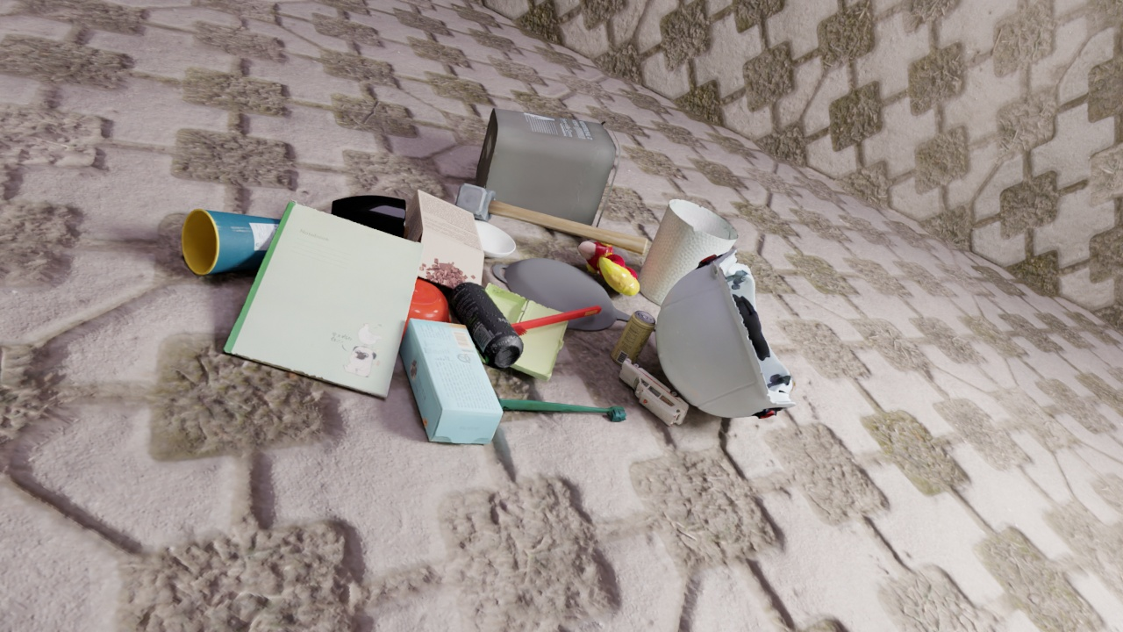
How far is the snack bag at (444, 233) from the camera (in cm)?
116.1
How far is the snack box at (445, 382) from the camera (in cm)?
94.1
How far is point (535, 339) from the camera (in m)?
1.11
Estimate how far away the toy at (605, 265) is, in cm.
138.0
